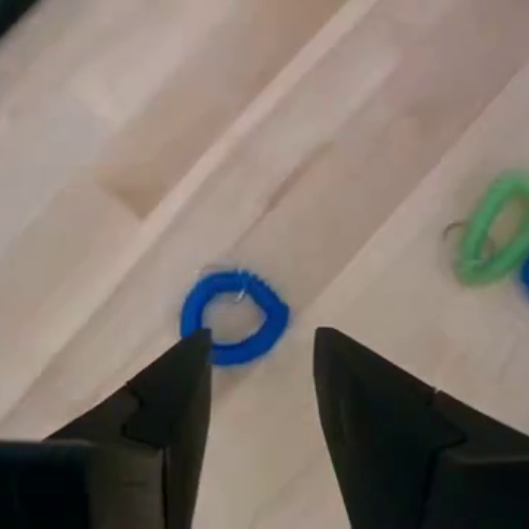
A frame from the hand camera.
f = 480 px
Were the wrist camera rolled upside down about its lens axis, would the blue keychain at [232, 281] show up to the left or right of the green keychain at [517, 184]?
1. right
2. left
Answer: 1
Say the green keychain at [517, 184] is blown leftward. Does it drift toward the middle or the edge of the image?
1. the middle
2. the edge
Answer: 1
